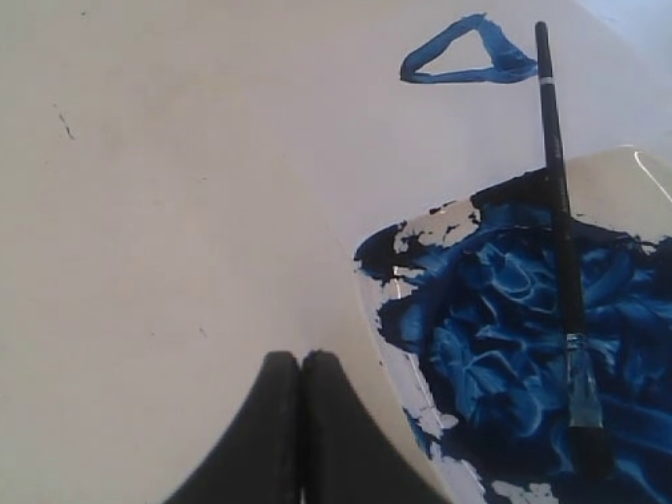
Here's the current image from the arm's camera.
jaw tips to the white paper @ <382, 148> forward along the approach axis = 36.2 cm.
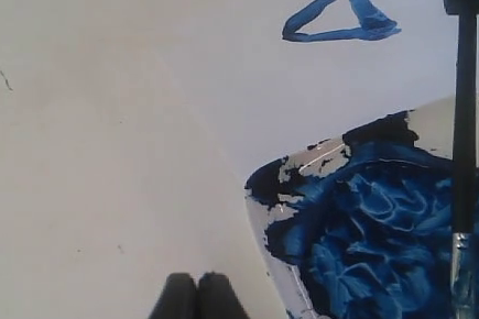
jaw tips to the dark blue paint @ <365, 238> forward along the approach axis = 24.1 cm.
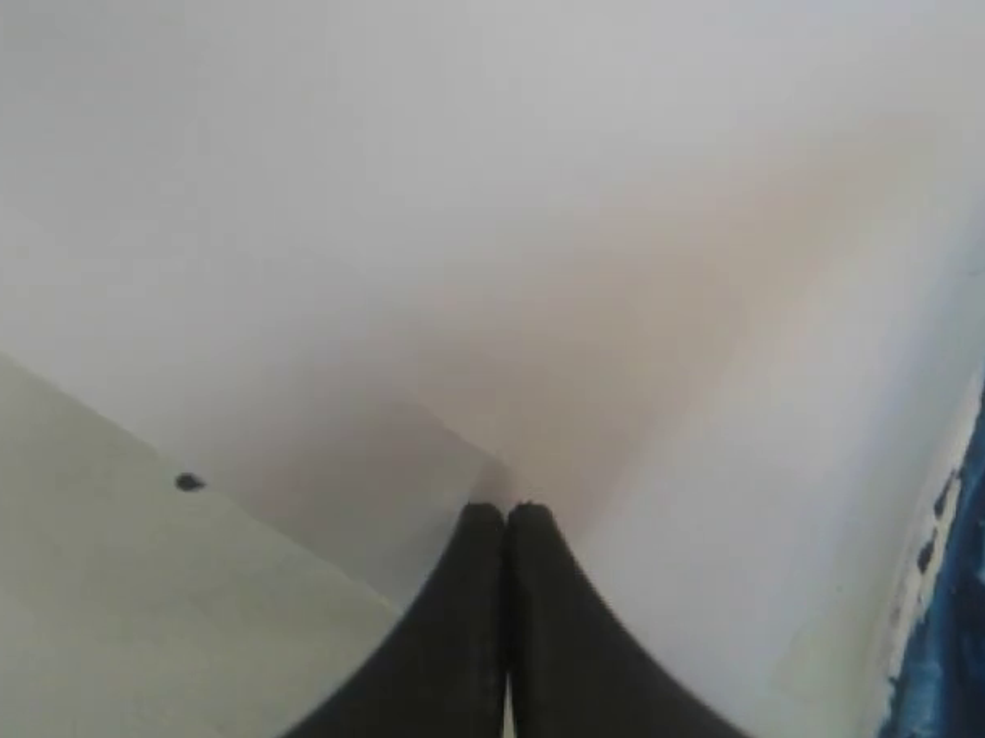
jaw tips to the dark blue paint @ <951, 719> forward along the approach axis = 1.8 cm.
